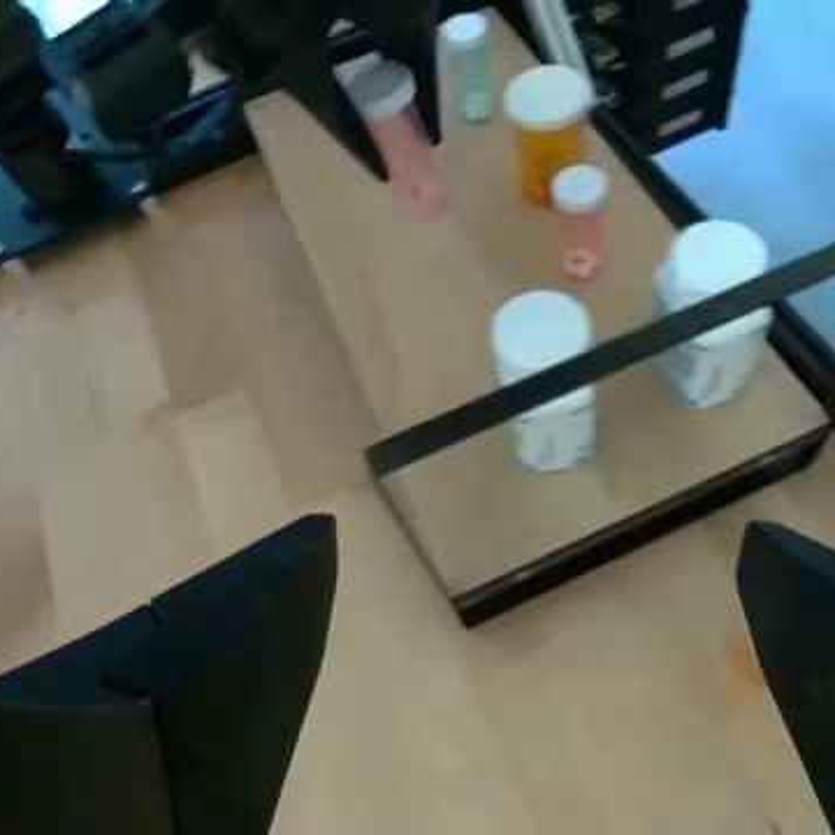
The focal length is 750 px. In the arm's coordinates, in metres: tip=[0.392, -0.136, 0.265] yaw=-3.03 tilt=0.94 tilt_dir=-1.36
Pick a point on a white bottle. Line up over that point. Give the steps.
White bottle: at (715, 256)
Where the gripper would land: (585, 796)
Error right in the picture ≈ 0.072 m
Error up in the picture ≈ 0.181 m
Picture right, in the arm's axes = (cos(yaw), sin(yaw)) = (cos(-3.03), sin(-3.03)) = (-0.994, -0.111)
Picture up, in the arm's axes = (-sin(yaw), cos(yaw)) = (0.111, -0.994)
Move = error right * picture right + error up * picture up = 0.072 * (-0.994, -0.111) + 0.181 * (0.111, -0.994) = (-0.051, -0.188) m
Goal = tip + move = (0.392, -0.136) + (-0.051, -0.188) = (0.341, -0.324) m
Length of the move = sqrt((-0.051)^2 + (-0.188)^2) = 0.195 m
Lined up before moving (within 0.02 m)? 0.195 >= 0.02, so no
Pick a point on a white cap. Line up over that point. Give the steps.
White cap: at (550, 93)
Where the gripper would land: (585, 796)
Error right in the picture ≈ 0.012 m (as if seen from straight overhead; perspective puts the point's pixel left of the landing spot)
Error up in the picture ≈ 0.324 m
Picture right, in the arm's axes = (cos(yaw), sin(yaw)) = (cos(-3.03), sin(-3.03)) = (-0.994, -0.111)
Picture up, in the arm's axes = (-sin(yaw), cos(yaw)) = (0.111, -0.994)
Move = error right * picture right + error up * picture up = 0.012 * (-0.994, -0.111) + 0.324 * (0.111, -0.994) = (0.024, -0.323) m
Goal = tip + move = (0.392, -0.136) + (0.024, -0.323) = (0.416, -0.459) m
Length of the move = sqrt(0.024^2 + (-0.323)^2) = 0.324 m
Lined up before moving (within 0.02 m)? 0.324 >= 0.02, so no
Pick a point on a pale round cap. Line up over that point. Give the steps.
Pale round cap: at (381, 89)
Where the gripper would land: (585, 796)
Error right in the picture ≈ -0.052 m
Error up in the picture ≈ 0.210 m
Picture right, in the arm's axes = (cos(yaw), sin(yaw)) = (cos(-3.03), sin(-3.03)) = (-0.994, -0.111)
Picture up, in the arm's axes = (-sin(yaw), cos(yaw)) = (0.111, -0.994)
Move = error right * picture right + error up * picture up = -0.052 * (-0.994, -0.111) + 0.210 * (0.111, -0.994) = (0.075, -0.203) m
Goal = tip + move = (0.392, -0.136) + (0.075, -0.203) = (0.467, -0.339) m
Length of the move = sqrt(0.075^2 + (-0.203)^2) = 0.216 m
Lined up before moving (within 0.02 m)? 0.216 >= 0.02, so no
